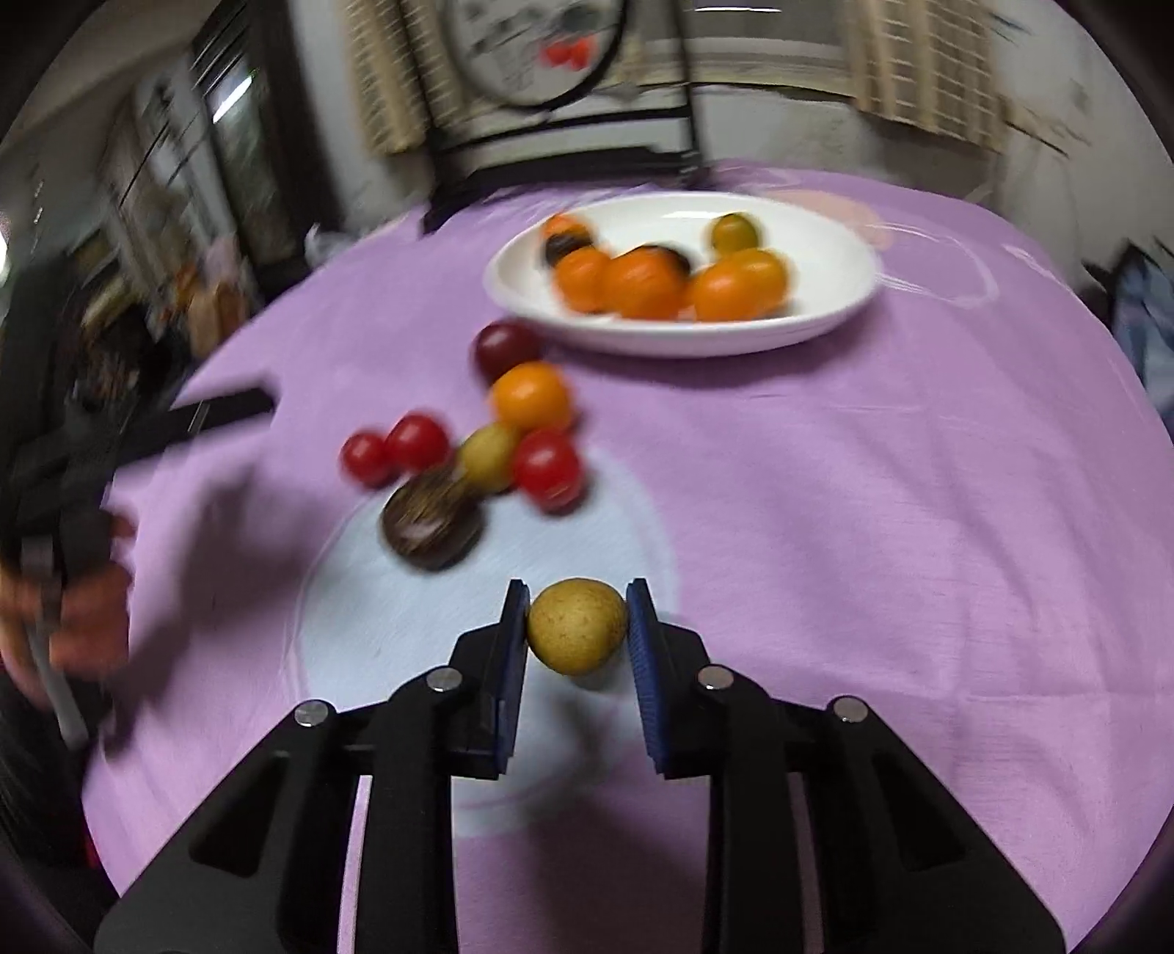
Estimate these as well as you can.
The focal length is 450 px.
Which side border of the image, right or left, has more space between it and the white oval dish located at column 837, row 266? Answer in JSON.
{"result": "left"}
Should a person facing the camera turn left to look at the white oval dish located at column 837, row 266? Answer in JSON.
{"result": "yes"}
